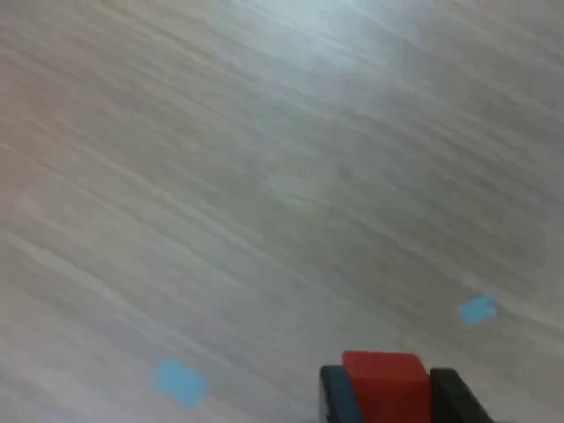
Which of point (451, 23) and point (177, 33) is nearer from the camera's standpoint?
point (451, 23)

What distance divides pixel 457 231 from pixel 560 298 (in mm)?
54

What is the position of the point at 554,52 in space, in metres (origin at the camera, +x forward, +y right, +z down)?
(0.234, 0.118, -0.069)

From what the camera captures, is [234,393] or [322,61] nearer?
[322,61]

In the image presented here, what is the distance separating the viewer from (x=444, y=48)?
0.24 metres

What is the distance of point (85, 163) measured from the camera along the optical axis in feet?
0.91

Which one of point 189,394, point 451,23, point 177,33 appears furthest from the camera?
point 189,394

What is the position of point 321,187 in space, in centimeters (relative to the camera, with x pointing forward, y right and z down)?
(25.8, 1.9, -1.3)

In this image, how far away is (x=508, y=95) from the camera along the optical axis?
0.24 metres

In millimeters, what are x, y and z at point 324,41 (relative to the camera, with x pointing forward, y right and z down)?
(250, 20, -79)

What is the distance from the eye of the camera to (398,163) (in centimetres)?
25.1

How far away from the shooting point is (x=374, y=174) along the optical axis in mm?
253

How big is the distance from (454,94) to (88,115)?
17.7 centimetres

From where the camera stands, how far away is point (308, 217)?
261mm

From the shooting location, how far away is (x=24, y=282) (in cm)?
29.3

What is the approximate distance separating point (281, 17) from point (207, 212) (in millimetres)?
100

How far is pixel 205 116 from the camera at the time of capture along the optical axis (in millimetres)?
263

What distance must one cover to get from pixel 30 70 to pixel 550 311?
0.28m

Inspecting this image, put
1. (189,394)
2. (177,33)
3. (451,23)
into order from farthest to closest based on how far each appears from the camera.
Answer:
(189,394) > (177,33) > (451,23)

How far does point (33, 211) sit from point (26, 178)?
18mm

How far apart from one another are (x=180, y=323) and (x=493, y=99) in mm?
186

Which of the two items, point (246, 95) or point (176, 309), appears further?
point (176, 309)

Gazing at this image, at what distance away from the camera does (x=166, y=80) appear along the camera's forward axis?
10.40 inches
